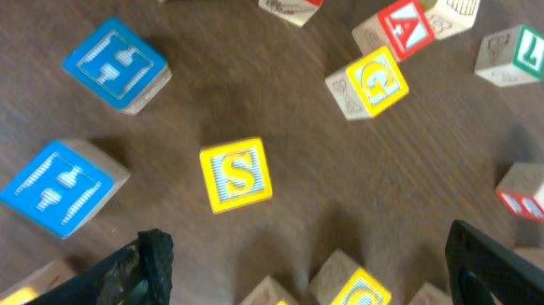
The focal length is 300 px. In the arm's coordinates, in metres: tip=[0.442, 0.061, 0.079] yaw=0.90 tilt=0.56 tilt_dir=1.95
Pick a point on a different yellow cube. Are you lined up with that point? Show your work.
Different yellow cube: pixel (234, 160)
Where the gripper would land: (252, 197)
Error right in the picture ≈ -0.014 m
Error up in the picture ≈ 0.023 m
Picture right, in the arm's axes = (cos(yaw), sin(yaw)) = (cos(0.90), sin(0.90)) = (0.622, 0.783)
Picture up, in the arm's axes = (-sin(yaw), cos(yaw)) = (-0.783, 0.622)
Move = error right × picture right + error up × picture up = -0.014 × (0.622, 0.783) + 0.023 × (-0.783, 0.622) = (-0.027, 0.003) m
Target = tip + move = (0.442, 0.061) + (-0.027, 0.003) = (0.415, 0.064) m
Length of the move = √((-0.027)² + 0.003²) = 0.027 m
Lined up (within 0.02 m)? 0.027 ≥ 0.02, so no
